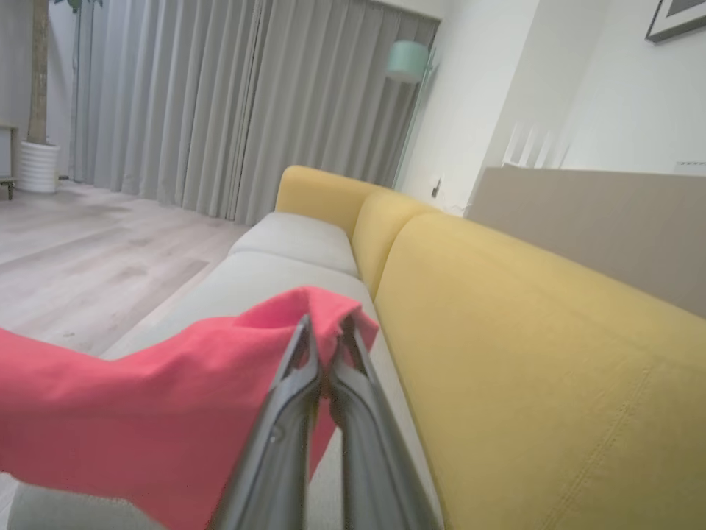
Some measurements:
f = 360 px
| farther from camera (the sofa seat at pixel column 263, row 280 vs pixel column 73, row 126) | Pixel column 73, row 126 |
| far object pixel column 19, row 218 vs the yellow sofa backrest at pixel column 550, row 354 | Pixel column 19, row 218 |
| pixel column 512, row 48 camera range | 1.59 m |
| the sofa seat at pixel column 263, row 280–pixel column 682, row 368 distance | 0.92 m |
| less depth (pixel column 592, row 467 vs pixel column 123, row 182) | Pixel column 592, row 467 |
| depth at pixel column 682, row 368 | 0.36 m |
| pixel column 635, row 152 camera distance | 1.21 m |
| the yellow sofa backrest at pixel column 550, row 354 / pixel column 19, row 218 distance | 2.74 m |
